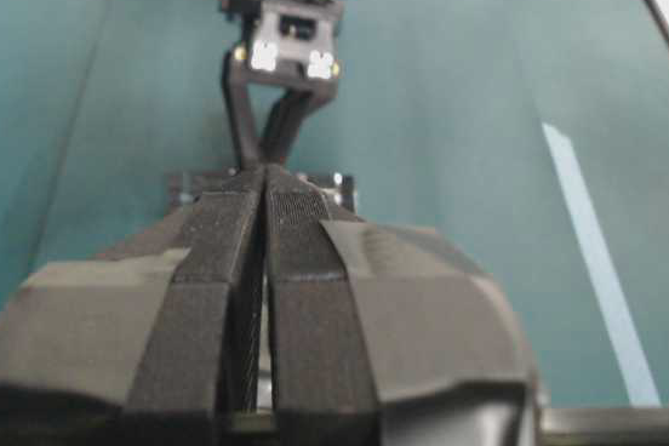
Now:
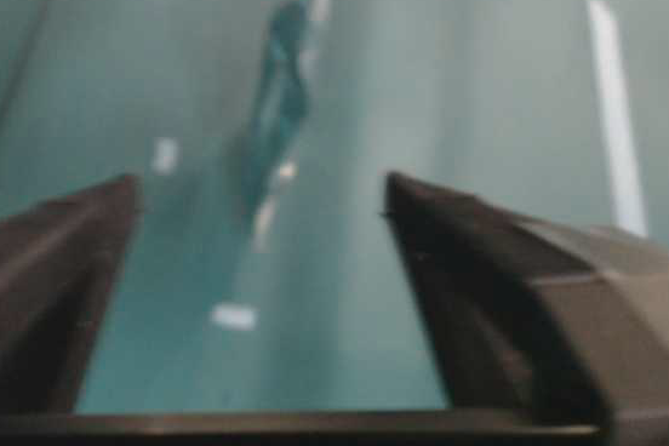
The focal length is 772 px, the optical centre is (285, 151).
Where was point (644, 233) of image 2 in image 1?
[643, 351]
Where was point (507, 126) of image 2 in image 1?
[488, 271]
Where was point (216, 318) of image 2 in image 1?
out of view
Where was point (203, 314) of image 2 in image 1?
out of view
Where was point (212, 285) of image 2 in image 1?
out of view
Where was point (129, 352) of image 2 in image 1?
out of view
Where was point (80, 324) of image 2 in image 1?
on the gripper
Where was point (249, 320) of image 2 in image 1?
out of view
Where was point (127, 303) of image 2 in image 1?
out of view
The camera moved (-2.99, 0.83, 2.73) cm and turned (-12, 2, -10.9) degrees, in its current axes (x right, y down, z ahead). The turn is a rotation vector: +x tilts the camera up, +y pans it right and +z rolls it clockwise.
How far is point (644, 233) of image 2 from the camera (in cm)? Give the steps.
Same point in image 1: (643, 351)
Lens distortion: small
Corrected for the turn = (643, 351) rotated by (12, -2, 10.9) degrees = (571, 242)
Shift in x = 571 - 644 = -73 px
Pixels from centre = 571 - 285 = 286 px
Depth = (focal length · move right - pixels from centre · move ahead) / shift = (772 · (-2.99) - 286 · 2.73) / (-73) = (-2308.28 - 780.78) / (-73) = -3089.06 / (-73) = 42.3 cm
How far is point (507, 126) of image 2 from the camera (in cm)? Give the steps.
Same point in image 1: (488, 271)
Lens distortion: small
Corrected for the turn = (488, 271) rotated by (12, -2, 10.9) degrees = (446, 142)
Shift in x = 446 - 507 = -61 px
Pixels from centre = 446 - 285 = 161 px
Depth = (focal length · move right - pixels from centre · move ahead) / shift = (772 · (-2.99) - 161 · 2.73) / (-61) = (-2308.28 - 439.53) / (-61) = -2747.81 / (-61) = 45.0 cm
